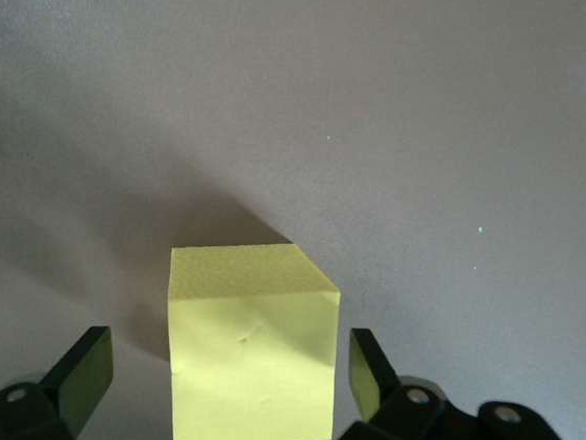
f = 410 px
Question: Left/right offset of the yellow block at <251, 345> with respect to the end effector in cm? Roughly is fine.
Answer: Looks like 1 cm to the right.

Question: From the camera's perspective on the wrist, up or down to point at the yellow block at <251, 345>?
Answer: In the picture, up.

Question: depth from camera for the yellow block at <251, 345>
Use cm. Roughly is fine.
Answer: Roughly 14 cm.

